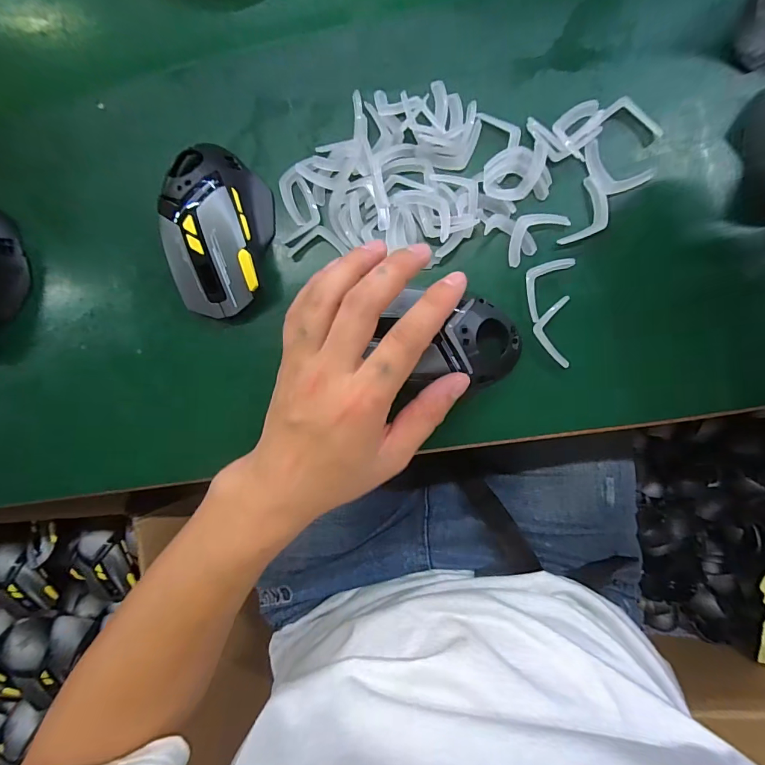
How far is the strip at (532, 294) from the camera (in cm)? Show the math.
Edges: (573, 258), (531, 321)
True size ≈ 5.1 cm
Apparent size = sqrt((573 - 531)^2 + (321 - 258)^2) = 76 px
Focal length ≈ 410 px
Depth = focal length * true size / apparent size = 410 * 5.1 / 76 = 27.5 cm
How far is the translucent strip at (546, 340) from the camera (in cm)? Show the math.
Edges: (566, 295), (566, 369)
True size ≈ 5.0 cm
Apparent size = 369 - 295 = 74 px
Depth = focal length * true size / apparent size = 410 * 5.0 / 74 = 27.7 cm
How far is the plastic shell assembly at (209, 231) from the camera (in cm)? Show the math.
Edges: (215, 144), (215, 319)
True size ≈ 12.0 cm
Apparent size = 319 - 144 = 175 px
Depth = focal length * true size / apparent size = 410 * 12.0 / 175 = 28.1 cm
